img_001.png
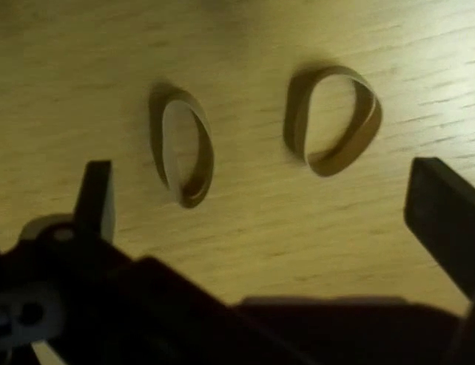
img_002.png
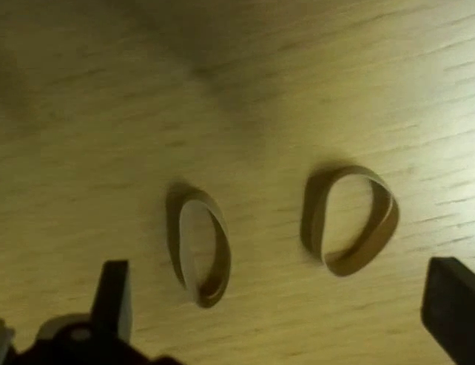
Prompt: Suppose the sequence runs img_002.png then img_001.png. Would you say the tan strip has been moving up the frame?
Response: Yes

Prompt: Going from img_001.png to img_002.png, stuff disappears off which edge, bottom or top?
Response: Bottom

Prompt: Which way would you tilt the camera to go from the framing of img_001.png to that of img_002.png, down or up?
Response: Up

